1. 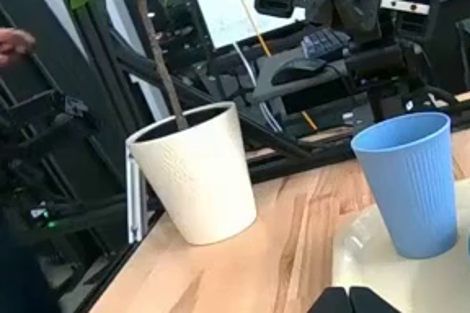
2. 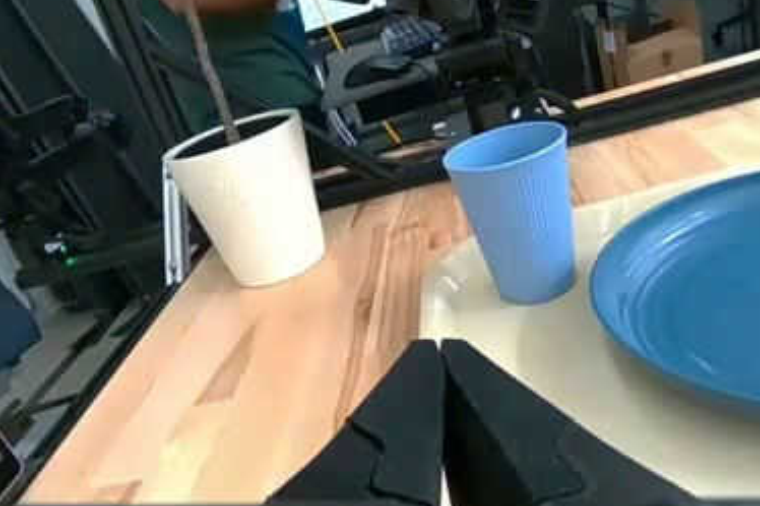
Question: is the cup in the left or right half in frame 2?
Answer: right

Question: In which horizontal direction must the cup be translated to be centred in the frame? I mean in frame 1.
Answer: left

